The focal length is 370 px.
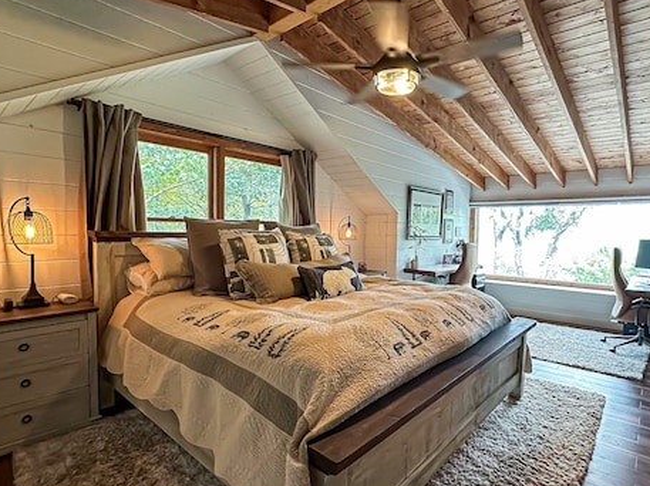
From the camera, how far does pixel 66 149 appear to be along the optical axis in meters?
2.74

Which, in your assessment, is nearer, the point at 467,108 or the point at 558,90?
the point at 558,90

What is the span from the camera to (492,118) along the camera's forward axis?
423 centimetres

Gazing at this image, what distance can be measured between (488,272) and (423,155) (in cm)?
266

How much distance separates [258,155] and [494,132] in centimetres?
276

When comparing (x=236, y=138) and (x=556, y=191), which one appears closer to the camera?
(x=236, y=138)

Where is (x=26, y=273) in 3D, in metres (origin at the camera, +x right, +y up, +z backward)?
(-2.00, -0.21, -2.62)

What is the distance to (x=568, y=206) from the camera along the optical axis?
559 cm

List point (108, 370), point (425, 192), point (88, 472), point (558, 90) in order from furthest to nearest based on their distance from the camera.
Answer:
point (425, 192)
point (558, 90)
point (108, 370)
point (88, 472)

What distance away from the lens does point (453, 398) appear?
1.87 m

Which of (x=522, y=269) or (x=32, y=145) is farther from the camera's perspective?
(x=522, y=269)

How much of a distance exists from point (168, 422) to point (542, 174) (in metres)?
5.66

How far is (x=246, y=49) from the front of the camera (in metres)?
3.20

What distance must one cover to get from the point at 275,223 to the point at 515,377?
2.42 meters

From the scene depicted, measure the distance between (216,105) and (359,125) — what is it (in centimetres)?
151

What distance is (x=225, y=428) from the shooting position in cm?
155

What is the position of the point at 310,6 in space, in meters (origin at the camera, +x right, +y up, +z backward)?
(-0.08, 1.55, -2.49)

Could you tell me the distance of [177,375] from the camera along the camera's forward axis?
1872mm

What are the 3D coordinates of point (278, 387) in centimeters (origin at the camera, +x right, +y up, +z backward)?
(-17, -56, -143)

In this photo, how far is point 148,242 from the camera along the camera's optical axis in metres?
2.78

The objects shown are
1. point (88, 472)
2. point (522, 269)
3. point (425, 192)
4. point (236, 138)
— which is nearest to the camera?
point (88, 472)

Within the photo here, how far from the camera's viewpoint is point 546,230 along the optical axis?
593 centimetres

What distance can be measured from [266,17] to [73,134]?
5.31 ft
